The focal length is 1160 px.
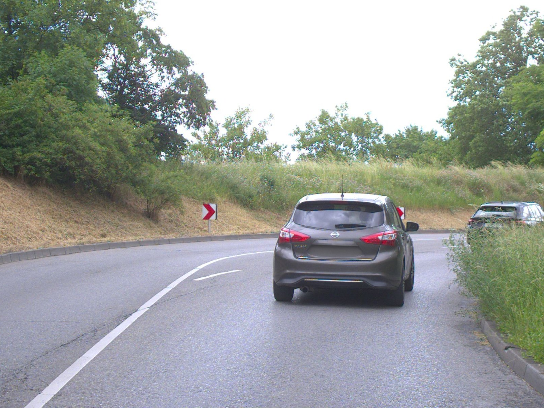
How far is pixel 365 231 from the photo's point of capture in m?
15.0

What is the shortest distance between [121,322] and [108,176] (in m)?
22.2

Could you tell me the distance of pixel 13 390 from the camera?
8627 mm

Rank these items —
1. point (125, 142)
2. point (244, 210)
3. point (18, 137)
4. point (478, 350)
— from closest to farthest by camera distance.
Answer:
point (478, 350), point (18, 137), point (125, 142), point (244, 210)

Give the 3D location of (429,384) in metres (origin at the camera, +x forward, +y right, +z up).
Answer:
(9.48, 1.28, -1.45)

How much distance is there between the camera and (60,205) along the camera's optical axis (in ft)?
106

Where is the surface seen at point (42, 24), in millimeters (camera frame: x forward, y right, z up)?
(37077, -7309, 5657)

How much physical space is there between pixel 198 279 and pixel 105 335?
751 centimetres

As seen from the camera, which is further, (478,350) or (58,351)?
(478,350)

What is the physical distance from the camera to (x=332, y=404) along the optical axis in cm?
839

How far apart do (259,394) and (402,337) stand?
4.01 m

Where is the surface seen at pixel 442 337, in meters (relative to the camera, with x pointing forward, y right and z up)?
(12.47, 1.83, -1.42)

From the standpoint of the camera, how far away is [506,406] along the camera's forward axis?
840 centimetres

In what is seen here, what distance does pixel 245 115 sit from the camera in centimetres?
7466

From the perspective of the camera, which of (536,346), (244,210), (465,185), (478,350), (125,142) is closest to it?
(536,346)

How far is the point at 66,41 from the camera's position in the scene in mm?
38561

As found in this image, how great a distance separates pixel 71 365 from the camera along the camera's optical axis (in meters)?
9.80

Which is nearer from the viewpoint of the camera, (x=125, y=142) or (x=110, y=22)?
(x=125, y=142)

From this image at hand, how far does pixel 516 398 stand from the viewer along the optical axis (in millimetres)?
8800

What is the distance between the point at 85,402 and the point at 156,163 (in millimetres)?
32640

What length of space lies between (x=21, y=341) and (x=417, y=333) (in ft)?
14.2

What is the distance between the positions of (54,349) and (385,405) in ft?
12.0
